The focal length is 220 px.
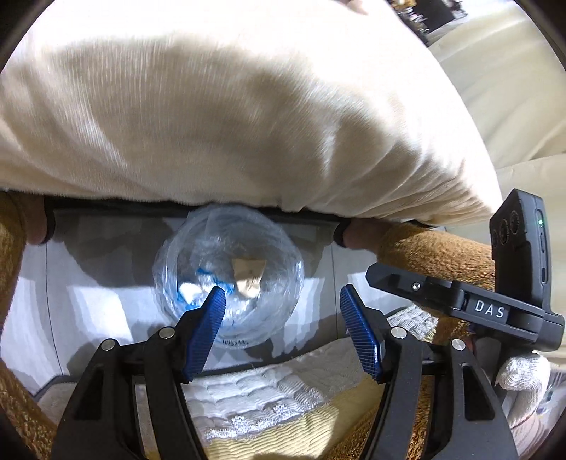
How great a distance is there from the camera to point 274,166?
0.134m

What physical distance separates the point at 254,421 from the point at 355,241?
0.453 m

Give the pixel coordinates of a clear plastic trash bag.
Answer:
[269, 244]

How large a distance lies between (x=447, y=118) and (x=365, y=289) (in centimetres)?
64.3

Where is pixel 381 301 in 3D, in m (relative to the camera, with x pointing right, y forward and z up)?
(0.362, 0.735, -0.243)

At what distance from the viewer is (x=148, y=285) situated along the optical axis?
0.393 meters

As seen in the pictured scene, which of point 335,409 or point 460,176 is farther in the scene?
point 335,409

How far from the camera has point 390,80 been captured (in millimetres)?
95

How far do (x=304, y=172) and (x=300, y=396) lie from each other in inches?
12.15

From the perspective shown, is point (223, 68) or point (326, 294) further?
point (326, 294)

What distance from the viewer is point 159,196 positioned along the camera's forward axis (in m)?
0.151

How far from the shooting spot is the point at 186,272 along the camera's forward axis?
42.1 cm

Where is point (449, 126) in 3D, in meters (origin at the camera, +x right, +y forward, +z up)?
(0.154, 0.141, 0.103)

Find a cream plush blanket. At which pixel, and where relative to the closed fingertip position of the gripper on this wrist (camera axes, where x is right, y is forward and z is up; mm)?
(230, 106), offset (-24, -47, 92)

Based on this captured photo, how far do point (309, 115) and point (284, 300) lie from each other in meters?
0.365

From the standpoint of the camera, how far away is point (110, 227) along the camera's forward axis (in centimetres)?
36.4

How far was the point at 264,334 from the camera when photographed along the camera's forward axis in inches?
14.17

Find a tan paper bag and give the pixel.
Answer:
(248, 274)

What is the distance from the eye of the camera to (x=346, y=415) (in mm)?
210

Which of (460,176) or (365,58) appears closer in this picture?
(365,58)
